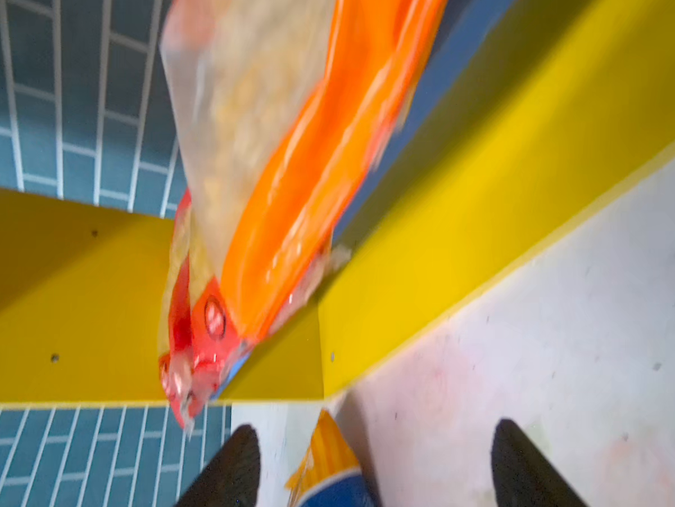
To center the orange bag at 305,14 on the tool axis, the gripper moves one inch left and three inches up.
The camera is separated from the orange bag at 305,14 by five inches.
